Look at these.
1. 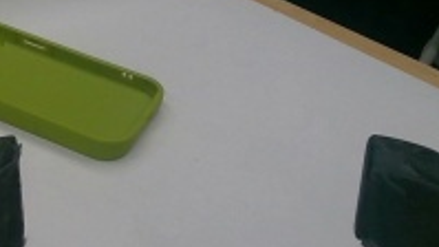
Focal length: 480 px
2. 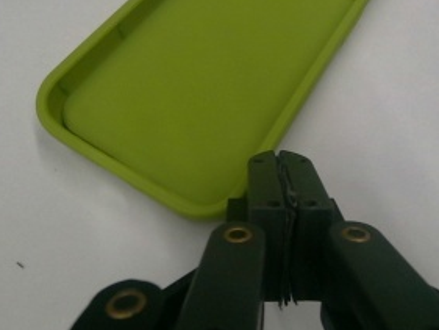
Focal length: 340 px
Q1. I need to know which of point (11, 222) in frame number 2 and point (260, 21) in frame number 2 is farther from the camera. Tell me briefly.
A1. I'd go with point (260, 21) in frame number 2.

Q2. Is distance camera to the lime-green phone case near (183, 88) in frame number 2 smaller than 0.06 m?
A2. no

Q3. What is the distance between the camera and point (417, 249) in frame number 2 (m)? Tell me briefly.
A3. The depth is 0.111 m.

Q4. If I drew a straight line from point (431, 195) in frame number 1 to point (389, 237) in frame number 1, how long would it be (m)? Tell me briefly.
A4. 0.014 m or so.

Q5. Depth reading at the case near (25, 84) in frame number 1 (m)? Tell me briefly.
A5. It's roughly 0.272 m from the lens.

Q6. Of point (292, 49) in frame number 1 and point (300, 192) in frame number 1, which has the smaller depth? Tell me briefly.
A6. That's point (300, 192) in frame number 1.

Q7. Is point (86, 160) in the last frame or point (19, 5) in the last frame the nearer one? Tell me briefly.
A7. The closer one is point (86, 160) in the last frame.

